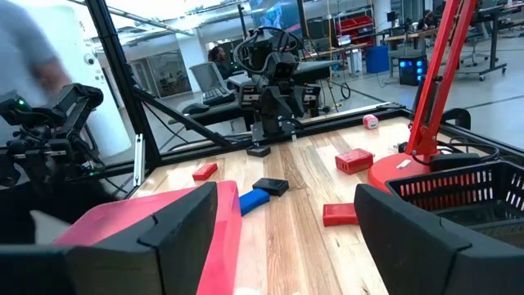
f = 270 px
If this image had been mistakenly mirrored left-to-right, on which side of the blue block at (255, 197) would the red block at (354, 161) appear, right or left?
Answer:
Left
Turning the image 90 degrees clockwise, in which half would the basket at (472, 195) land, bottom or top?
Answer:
Bottom
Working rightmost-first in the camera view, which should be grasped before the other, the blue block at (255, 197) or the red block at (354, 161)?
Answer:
The red block
